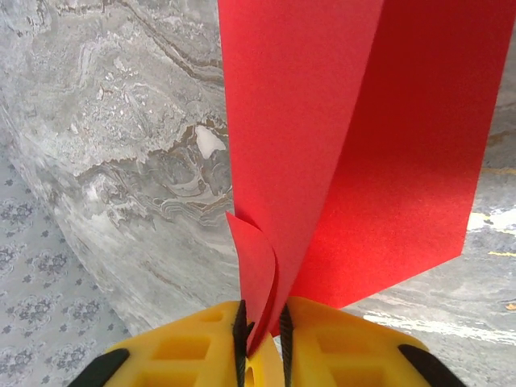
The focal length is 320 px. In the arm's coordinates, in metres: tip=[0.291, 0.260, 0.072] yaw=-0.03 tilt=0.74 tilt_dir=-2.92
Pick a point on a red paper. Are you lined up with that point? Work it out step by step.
Red paper: pixel (411, 94)
Where the gripper would land, going straight down: (342, 230)
Offset right in the picture ≈ 0.011 m
Offset up in the picture ≈ 0.053 m
Picture right, in the arm's axes = (cos(yaw), sin(yaw)) = (cos(-0.03), sin(-0.03)) = (1.000, -0.030)
Picture up, in the arm's axes = (-sin(yaw), cos(yaw)) = (0.030, 1.000)
Move = offset right · picture right + offset up · picture up = 0.011 · (1.000, -0.030) + 0.053 · (0.030, 1.000) = (0.013, 0.053) m
New position = tip + move = (0.291, 0.260) + (0.013, 0.053) = (0.304, 0.313) m
Distance to move = √(0.013² + 0.053²) = 0.055 m
Lined up (within 0.02 m)? 0.055 ≥ 0.02, so no
